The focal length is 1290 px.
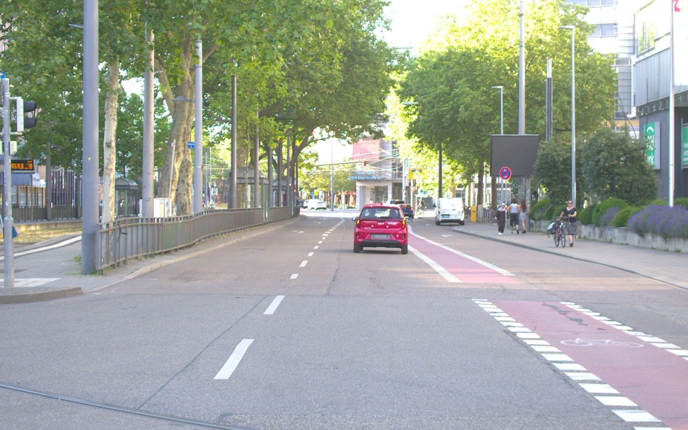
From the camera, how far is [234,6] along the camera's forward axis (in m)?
26.9

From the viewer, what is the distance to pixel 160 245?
1194 inches

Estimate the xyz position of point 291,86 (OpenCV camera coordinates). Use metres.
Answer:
(-2.69, -6.54, 66.05)

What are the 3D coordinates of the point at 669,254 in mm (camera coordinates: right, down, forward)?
(8889, 1076, 35217)

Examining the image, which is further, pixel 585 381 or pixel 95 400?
pixel 585 381

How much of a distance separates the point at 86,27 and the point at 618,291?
1122 centimetres

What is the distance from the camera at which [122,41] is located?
1055 inches

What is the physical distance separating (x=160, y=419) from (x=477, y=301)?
11088mm

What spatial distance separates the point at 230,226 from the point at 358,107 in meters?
34.3

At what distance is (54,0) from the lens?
26784 mm

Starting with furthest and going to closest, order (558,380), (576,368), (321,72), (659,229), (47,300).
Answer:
(321,72)
(659,229)
(47,300)
(576,368)
(558,380)

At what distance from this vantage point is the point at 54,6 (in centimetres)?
2675

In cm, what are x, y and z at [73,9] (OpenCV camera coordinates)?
(-562, -423, 2674)

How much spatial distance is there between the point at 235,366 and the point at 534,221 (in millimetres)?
53105

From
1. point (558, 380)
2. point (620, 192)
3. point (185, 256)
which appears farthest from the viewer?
point (620, 192)

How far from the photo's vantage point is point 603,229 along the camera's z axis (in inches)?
1991

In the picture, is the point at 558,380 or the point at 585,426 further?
the point at 558,380

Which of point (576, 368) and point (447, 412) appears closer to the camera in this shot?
point (447, 412)

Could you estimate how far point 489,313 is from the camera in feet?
58.0

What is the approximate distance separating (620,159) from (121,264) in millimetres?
27926

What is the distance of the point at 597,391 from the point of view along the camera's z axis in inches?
413

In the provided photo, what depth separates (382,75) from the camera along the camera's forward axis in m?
76.1

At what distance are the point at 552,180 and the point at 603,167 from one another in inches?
421
